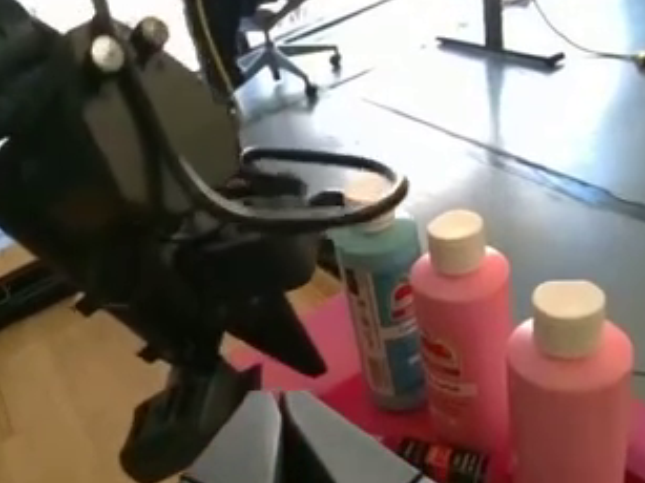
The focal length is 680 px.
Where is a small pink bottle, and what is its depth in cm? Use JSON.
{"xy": [572, 353], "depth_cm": 27.2}
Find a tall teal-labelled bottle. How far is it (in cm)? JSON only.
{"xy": [375, 244], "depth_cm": 38.9}
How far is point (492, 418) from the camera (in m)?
0.383
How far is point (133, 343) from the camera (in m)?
0.618
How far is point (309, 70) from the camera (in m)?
3.491
